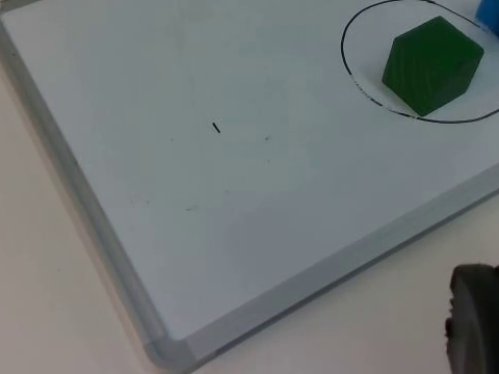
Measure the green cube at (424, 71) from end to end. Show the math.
Physical size ≈ 6.8 cm
Endpoints: (400, 98), (460, 32)
Apparent size = √((460 − 400)² + (98 − 32)²) = 89 px
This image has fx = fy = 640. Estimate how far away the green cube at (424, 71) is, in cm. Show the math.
Depth = focal length × physical size / apparent size = 640 × 6.8 / 89 = 48.9 cm
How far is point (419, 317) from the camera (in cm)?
40.5
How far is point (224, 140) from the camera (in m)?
0.495
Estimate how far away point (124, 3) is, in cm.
60.4
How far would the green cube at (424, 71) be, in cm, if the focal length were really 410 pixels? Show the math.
Depth = focal length × physical size / apparent size = 410 × 6.8 / 89 = 31.3 cm
